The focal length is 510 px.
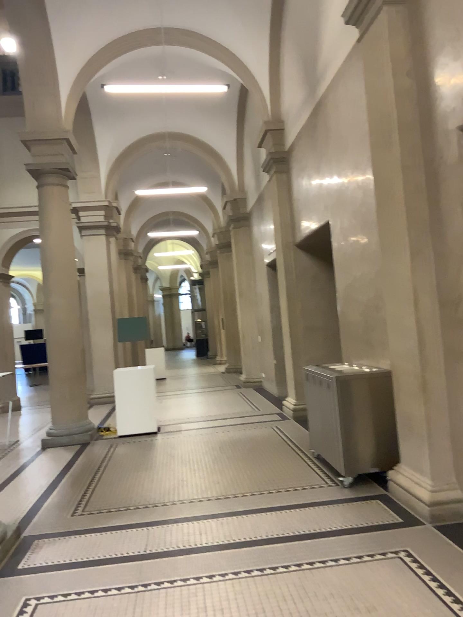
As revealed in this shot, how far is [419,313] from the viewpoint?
3920 millimetres

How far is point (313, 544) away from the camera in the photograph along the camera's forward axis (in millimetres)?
3529

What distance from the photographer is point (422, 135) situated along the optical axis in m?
3.80

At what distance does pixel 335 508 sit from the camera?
4164 millimetres

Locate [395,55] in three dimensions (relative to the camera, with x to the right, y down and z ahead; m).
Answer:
(1.27, -1.90, 3.97)

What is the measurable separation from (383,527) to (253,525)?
3.16ft

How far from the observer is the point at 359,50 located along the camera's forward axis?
14.8 ft

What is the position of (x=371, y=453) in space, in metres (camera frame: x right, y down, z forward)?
(1.23, 1.33, 4.51)

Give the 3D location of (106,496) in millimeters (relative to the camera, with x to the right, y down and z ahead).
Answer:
(-1145, 1794, 4738)

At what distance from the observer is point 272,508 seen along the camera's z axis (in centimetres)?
425

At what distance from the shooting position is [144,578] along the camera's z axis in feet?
10.6

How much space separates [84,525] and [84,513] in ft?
0.83

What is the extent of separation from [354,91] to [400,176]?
143 cm

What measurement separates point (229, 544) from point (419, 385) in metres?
1.84

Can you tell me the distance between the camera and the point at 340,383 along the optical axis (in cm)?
477

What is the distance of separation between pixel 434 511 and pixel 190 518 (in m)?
1.87

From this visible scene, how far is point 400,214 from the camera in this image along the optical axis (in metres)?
4.02
